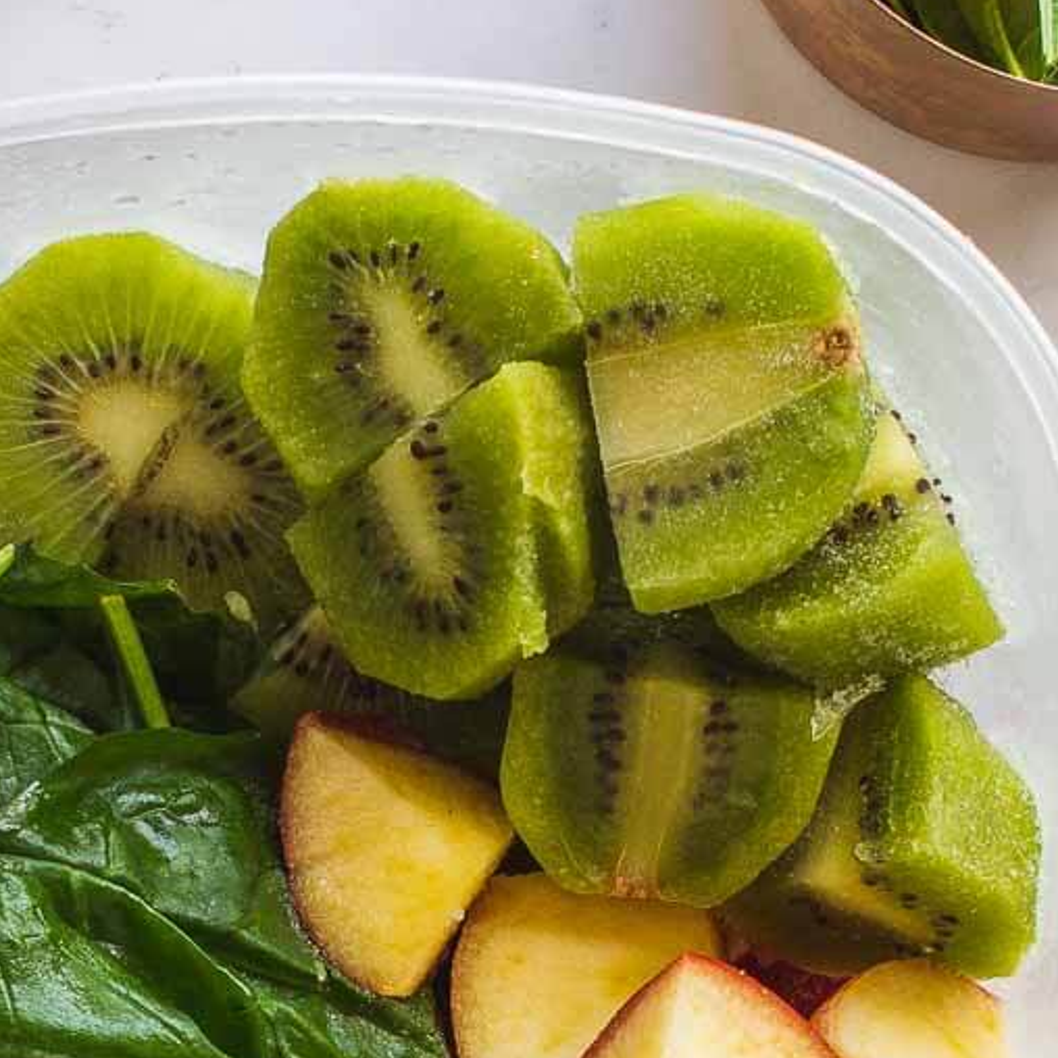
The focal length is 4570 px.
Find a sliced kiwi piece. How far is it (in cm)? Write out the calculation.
Position in the image: (719, 392)
Edges: (704, 194), (732, 594)
Apparent span = √((732 − 704)² + (594 − 194)²) = 401 px
True span ≈ 4.5 cm
Depth = focal length × true span / apparent span = 4570 × 4.5 / 401 = 51.3 cm
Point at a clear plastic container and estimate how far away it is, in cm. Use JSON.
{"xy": [1031, 692], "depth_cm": 55.8}
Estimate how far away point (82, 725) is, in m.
0.537
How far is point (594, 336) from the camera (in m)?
0.519
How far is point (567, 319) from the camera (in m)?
0.523
